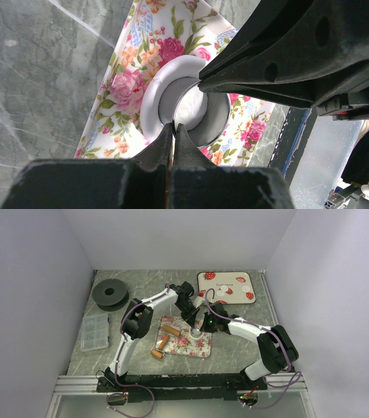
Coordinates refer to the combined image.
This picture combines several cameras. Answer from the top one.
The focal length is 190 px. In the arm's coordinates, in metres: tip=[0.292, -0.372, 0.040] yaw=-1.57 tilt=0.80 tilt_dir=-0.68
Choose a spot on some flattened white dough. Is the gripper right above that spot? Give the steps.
Flattened white dough: at (150, 100)
Going straight down, the gripper lands at: (159, 115)
Gap right in the image ~ -0.016 m
Gap up in the image ~ 0.021 m
Image right, in the arm's axes = (cos(yaw), sin(yaw)) = (cos(-1.57), sin(-1.57)) = (0.001, -1.000)
Image up, in the arm's axes = (-sin(yaw), cos(yaw)) = (1.000, 0.001)
Move = gap right * image right + gap up * image up = -0.016 * (0.001, -1.000) + 0.021 * (1.000, 0.001) = (0.021, 0.016) m
New position = tip + move = (0.292, -0.372) + (0.021, 0.016) = (0.313, -0.356) m
Distance to move = sqrt(0.021**2 + 0.016**2) = 0.026 m
Lined up (within 0.02 m)? 0.026 >= 0.02, so no
